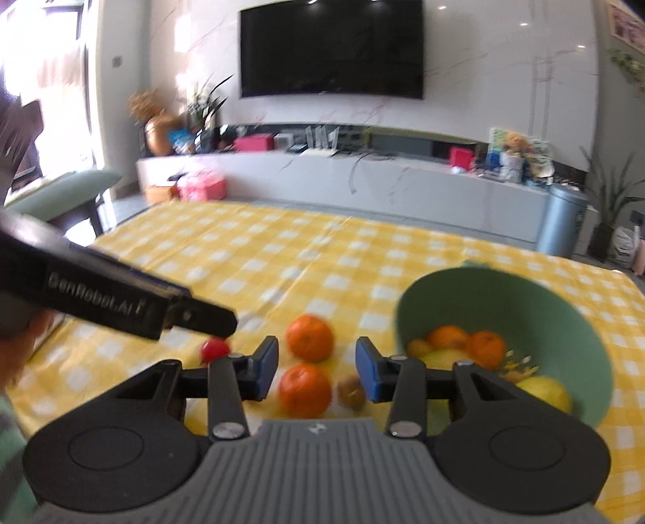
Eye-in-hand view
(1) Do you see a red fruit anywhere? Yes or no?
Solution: yes
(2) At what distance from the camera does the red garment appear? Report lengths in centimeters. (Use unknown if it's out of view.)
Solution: unknown
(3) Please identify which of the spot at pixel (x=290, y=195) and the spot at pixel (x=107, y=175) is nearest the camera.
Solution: the spot at pixel (x=107, y=175)
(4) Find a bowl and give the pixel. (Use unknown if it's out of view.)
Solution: (x=524, y=298)
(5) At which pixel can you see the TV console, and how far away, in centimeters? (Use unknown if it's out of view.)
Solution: (x=363, y=177), 166cm
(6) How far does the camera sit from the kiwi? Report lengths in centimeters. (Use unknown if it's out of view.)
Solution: ~22cm
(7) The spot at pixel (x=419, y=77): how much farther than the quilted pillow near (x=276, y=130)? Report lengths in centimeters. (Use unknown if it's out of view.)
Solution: unknown
